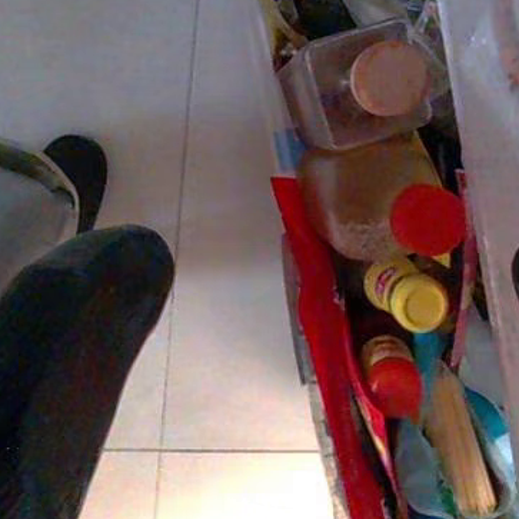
Question: Which has the lower depth value, the container at pixel (332,120) or the orange lid at pixel (389,75)?
Answer: the orange lid

Question: Edge to edge, how wide is the orange lid at pixel (389,75) (mm)?
Answer: 35 mm

Question: How wide is the container at pixel (332,120) from the gripper's point of view (mm)?
Answer: 57 mm

